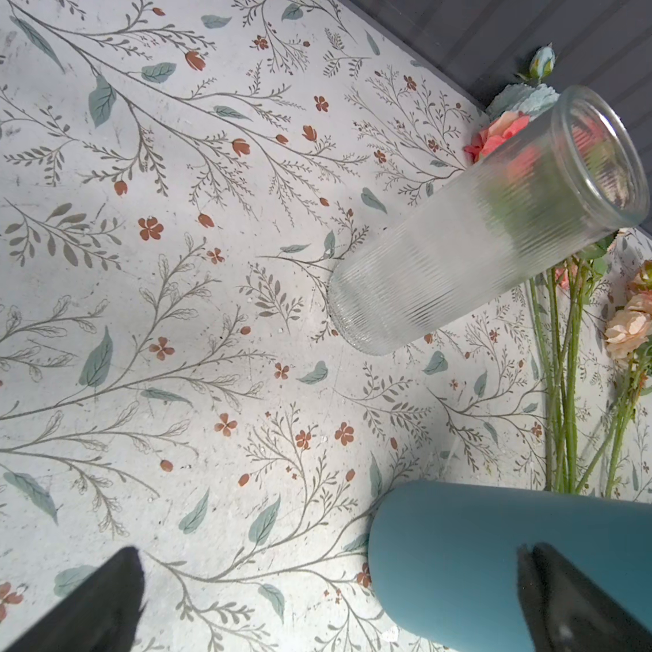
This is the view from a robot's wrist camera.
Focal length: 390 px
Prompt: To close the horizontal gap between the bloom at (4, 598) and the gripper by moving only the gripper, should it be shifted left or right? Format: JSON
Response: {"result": "left"}

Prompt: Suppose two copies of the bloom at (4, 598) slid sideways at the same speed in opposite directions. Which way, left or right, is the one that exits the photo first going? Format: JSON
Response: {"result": "left"}

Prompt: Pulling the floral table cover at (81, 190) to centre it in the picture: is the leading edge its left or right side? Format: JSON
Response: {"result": "right"}

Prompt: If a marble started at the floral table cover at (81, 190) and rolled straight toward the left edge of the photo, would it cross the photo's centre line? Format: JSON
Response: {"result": "no"}

